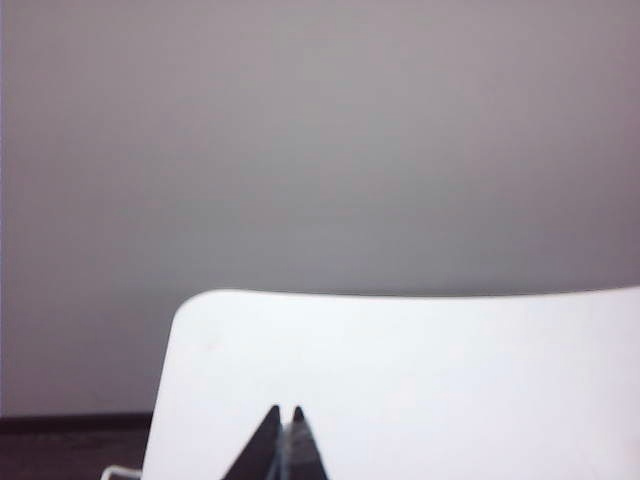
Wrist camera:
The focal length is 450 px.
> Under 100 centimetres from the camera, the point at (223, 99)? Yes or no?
yes
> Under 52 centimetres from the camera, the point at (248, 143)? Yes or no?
no
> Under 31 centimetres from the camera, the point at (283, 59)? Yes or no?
no
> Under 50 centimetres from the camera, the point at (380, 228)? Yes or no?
no
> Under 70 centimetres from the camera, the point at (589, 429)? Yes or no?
yes
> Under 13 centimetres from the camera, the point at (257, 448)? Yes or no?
yes
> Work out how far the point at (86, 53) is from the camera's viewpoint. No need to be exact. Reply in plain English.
It's 65 centimetres away.
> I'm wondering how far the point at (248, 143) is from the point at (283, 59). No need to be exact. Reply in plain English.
It comes to 14 centimetres.
